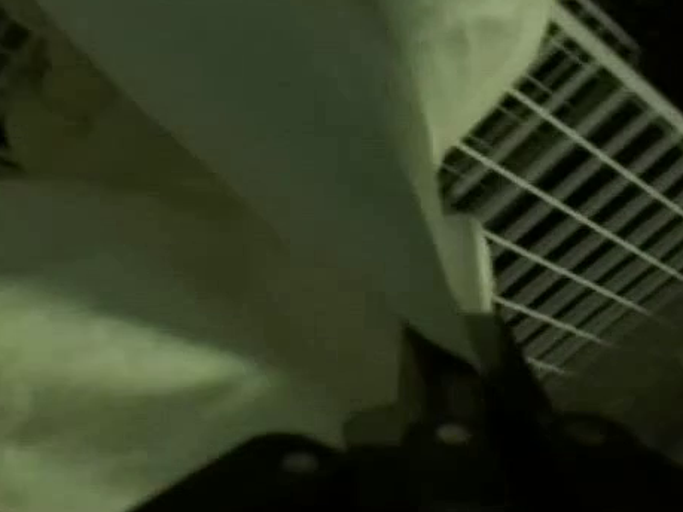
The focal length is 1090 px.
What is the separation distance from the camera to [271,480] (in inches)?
4.51

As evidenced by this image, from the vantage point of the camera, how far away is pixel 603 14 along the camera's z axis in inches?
30.17

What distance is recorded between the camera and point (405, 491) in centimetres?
12.1

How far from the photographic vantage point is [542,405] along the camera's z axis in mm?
137

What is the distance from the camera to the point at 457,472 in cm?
11.9

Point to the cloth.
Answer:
(243, 20)

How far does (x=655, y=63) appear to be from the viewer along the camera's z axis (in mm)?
808
